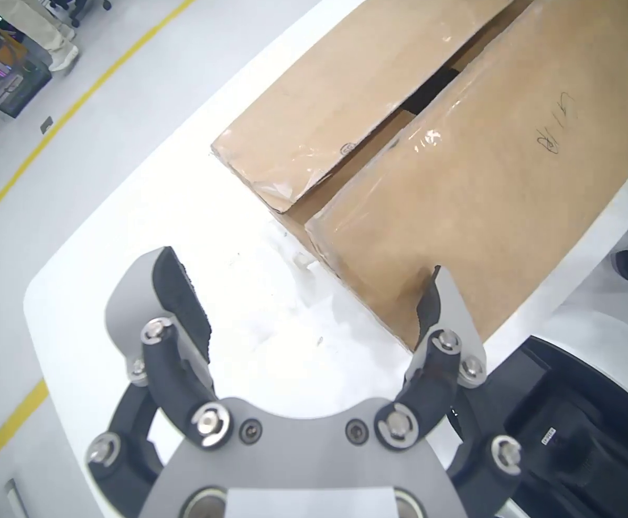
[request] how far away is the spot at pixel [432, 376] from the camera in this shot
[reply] The camera is separated from the spot at pixel [432, 376] by 7.3 centimetres.
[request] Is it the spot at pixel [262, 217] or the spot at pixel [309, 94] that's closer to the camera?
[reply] Between the spot at pixel [309, 94] and the spot at pixel [262, 217], the nearer to the camera turns out to be the spot at pixel [309, 94].
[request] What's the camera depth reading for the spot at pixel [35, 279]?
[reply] The estimated depth of the spot at pixel [35, 279] from the camera is 44.2 centimetres.
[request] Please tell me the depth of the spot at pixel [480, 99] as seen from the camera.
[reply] The depth at the spot at pixel [480, 99] is 12.1 centimetres.
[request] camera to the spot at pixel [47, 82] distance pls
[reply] The distance from the camera to the spot at pixel [47, 82] is 161.2 centimetres.
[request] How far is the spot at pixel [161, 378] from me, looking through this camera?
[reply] The spot at pixel [161, 378] lies at roughly 6.6 centimetres from the camera.
